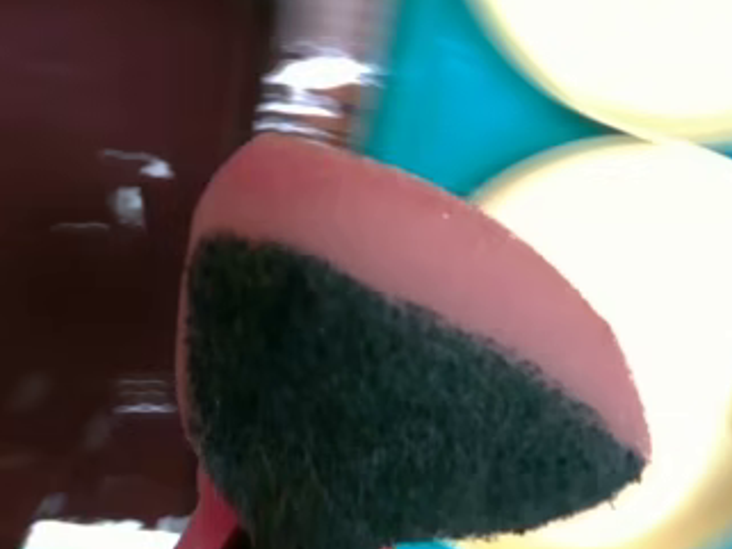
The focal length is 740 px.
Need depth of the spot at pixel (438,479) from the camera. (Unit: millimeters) About 76 mm.
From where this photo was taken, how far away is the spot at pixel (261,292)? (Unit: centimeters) 7.3 cm or so.
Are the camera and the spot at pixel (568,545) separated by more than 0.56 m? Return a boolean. false
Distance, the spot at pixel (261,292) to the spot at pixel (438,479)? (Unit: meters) Approximately 0.026 m.
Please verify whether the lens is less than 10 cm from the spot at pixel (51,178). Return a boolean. false
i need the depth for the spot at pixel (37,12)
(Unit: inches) 9.7 in.
